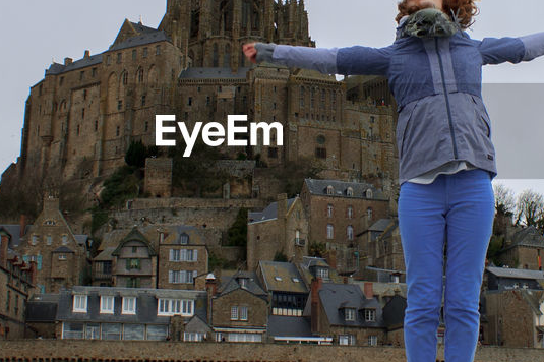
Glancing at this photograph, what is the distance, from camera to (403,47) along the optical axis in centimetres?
813

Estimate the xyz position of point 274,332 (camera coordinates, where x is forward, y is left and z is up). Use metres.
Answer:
(65.11, -0.13, -8.52)

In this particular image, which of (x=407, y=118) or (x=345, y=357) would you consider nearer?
(x=407, y=118)

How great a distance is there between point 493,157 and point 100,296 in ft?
185

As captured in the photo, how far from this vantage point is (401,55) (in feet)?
26.5

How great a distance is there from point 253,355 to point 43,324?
16.2 metres

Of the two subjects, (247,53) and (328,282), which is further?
(328,282)

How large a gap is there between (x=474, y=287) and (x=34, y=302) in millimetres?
61354

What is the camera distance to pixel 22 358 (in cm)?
5311

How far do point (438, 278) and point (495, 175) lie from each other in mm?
891

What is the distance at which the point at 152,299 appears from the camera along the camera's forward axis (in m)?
63.8

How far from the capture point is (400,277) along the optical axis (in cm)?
7982

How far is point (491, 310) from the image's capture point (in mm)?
69545

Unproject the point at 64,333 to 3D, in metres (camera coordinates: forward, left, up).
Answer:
(61.55, 10.97, -8.04)

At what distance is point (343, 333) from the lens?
66023 mm

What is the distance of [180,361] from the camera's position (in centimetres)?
5323

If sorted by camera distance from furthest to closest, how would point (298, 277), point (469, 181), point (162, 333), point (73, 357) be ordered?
point (298, 277) → point (162, 333) → point (73, 357) → point (469, 181)

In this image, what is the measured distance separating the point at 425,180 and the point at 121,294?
186 ft

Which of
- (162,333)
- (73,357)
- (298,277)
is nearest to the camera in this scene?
(73,357)

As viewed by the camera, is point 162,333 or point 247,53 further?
point 162,333

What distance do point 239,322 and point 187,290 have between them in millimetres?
6964

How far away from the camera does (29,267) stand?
242 feet

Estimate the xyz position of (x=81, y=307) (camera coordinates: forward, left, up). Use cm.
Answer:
(6205, 1016, -676)
